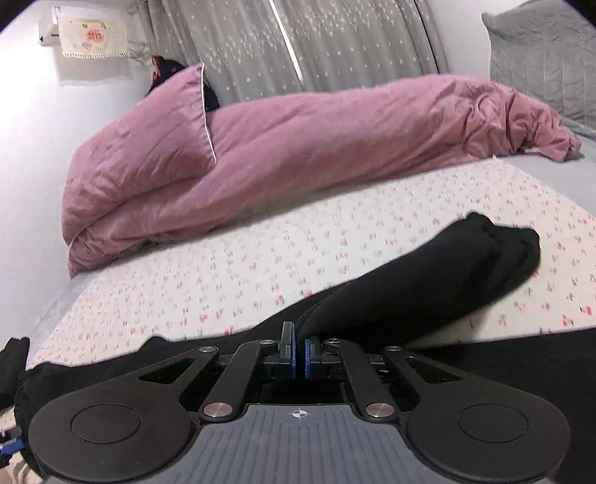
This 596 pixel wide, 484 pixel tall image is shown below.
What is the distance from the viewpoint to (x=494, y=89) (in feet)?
1.79

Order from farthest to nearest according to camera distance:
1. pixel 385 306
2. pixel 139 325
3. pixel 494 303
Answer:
1. pixel 139 325
2. pixel 494 303
3. pixel 385 306

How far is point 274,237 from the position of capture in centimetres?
52.5

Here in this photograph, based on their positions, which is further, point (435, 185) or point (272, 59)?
point (272, 59)

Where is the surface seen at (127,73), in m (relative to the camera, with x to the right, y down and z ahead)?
(-1.548, -1.650, 1.630)

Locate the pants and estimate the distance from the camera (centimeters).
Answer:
[428, 276], 14.2 centimeters

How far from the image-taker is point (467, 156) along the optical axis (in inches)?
22.50

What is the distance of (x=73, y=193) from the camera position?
24.66 inches

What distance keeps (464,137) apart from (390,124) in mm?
209

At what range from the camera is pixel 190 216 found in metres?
0.62

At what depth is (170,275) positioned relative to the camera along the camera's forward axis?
0.53m

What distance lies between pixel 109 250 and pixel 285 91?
76.59 inches

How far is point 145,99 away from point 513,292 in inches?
36.34

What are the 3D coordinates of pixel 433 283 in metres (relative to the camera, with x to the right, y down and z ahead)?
(0.073, 0.013, 0.142)

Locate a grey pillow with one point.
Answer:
[539, 56]

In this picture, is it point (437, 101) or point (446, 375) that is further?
point (437, 101)

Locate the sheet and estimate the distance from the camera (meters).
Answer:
(223,276), 0.458 meters

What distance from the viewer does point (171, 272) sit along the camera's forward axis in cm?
53.4

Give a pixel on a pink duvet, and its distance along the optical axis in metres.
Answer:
(298, 149), 0.569 metres

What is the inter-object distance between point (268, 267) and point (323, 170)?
27.9 cm

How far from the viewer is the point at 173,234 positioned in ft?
2.19
